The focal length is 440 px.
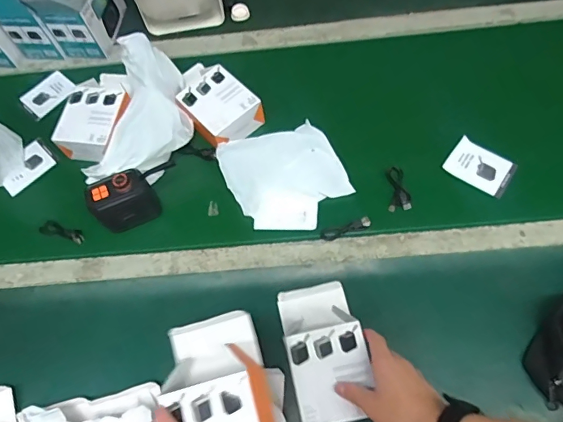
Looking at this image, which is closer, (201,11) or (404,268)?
(404,268)

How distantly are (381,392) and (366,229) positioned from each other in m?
0.266

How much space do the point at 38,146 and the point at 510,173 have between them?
2.693 feet

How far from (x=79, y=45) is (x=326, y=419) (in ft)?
2.657

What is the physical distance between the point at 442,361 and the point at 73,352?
20.98 inches

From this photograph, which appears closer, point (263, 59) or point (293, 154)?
point (293, 154)

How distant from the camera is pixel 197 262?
0.691 m

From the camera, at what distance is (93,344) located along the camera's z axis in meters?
0.666

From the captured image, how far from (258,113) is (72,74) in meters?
0.403

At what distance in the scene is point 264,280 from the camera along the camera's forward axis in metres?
0.673

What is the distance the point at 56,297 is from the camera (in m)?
0.685

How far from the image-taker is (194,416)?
440mm

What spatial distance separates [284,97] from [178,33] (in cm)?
25.1

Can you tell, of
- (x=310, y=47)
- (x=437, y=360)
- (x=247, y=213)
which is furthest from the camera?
(x=310, y=47)

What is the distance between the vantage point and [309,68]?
0.884 m

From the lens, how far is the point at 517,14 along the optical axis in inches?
34.53

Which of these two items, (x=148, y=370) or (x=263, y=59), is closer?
(x=148, y=370)

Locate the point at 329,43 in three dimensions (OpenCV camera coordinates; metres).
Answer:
(0.093, -0.325, 0.864)

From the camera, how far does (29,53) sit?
34.76 inches

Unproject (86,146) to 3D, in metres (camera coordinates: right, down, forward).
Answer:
(-0.325, -0.107, 0.740)

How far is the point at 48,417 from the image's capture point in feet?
1.800

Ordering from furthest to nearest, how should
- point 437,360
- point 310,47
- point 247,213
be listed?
point 310,47 → point 247,213 → point 437,360

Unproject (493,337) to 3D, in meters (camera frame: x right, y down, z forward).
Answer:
(0.292, 0.176, 0.615)
